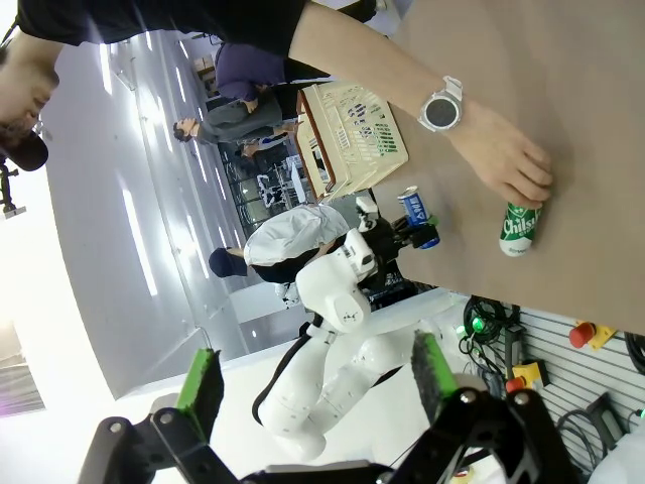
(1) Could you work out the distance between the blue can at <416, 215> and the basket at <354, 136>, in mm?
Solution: 248 millimetres.
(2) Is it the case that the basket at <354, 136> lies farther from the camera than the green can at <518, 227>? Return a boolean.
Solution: True
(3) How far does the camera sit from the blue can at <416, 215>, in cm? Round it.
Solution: 77 centimetres.
